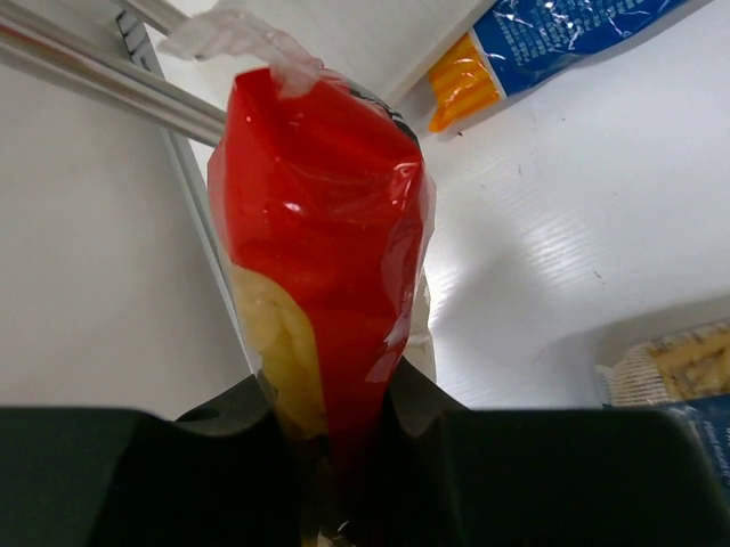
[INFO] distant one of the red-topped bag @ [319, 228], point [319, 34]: point [319, 34]
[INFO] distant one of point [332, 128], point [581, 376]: point [581, 376]
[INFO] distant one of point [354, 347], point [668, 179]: point [668, 179]
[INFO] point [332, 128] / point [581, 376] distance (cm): 32.9
